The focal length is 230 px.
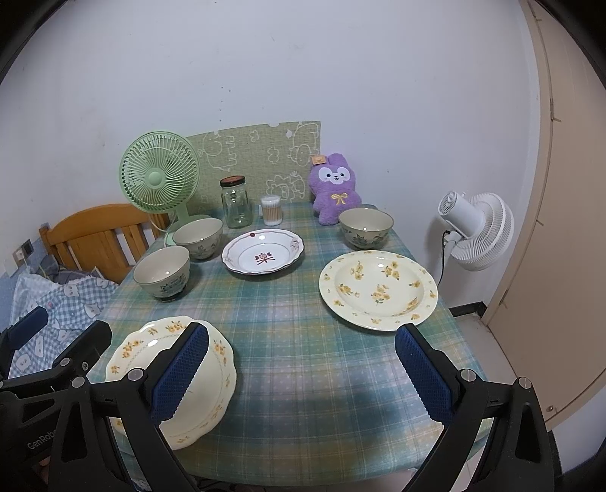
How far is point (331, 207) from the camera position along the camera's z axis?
2.016 ft

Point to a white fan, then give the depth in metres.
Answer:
[475, 231], 0.605 metres

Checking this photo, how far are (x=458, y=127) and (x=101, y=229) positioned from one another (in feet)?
4.788

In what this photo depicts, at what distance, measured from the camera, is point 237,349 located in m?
0.319

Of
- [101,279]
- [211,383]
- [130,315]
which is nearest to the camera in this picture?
[211,383]

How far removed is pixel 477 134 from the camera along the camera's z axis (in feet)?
1.988

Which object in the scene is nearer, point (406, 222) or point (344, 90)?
point (344, 90)

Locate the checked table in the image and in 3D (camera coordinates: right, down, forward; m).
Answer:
(303,341), at (0.003, 0.121, 0.331)

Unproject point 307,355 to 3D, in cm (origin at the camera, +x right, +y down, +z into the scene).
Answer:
(0.8, 13.5, 30.9)

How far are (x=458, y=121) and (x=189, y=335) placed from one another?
95.1 centimetres

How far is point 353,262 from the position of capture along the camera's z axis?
444 mm

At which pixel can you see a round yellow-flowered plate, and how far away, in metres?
[379,290], 0.404 metres

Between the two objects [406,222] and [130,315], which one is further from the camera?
[406,222]

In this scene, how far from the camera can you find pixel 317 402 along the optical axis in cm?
24.8

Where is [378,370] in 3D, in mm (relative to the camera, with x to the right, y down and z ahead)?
(103, 150, 277)

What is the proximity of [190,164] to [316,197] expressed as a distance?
0.352 m

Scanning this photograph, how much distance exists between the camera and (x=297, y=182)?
72.4 cm

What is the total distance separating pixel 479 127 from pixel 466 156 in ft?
0.470

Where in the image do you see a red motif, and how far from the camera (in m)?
[263, 256], 0.516 m

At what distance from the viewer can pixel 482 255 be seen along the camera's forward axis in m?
0.562

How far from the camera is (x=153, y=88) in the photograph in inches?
19.22
